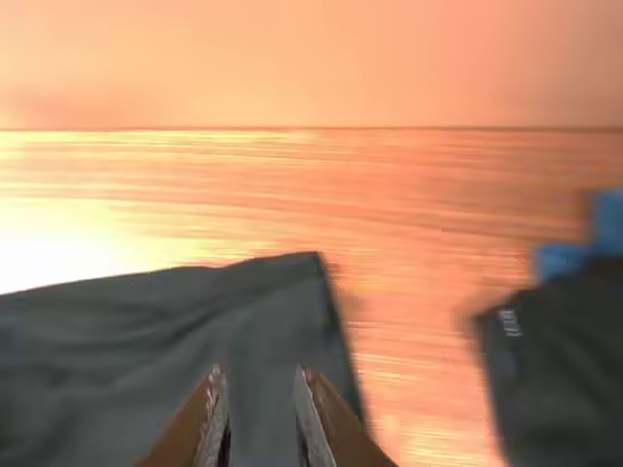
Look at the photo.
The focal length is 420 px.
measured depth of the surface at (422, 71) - 40.1 cm
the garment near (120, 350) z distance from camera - 34.8 cm
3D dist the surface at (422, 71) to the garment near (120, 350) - 37.0 cm
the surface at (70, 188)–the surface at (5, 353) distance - 17.3 cm
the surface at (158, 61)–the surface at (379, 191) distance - 24.7 cm
